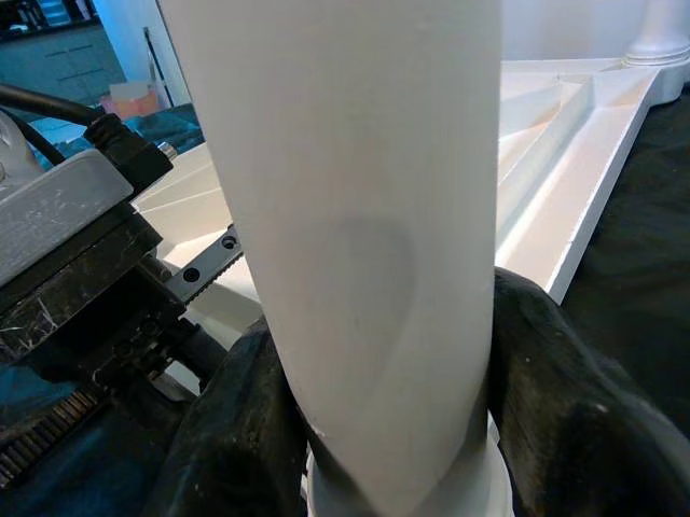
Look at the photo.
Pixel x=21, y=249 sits 9.2 centimeters from the camera.
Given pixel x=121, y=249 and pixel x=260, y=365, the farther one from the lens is pixel x=121, y=249.
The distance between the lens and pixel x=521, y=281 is 7.5 centimeters.
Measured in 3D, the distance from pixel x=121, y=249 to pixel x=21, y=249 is 2.0 centimeters.
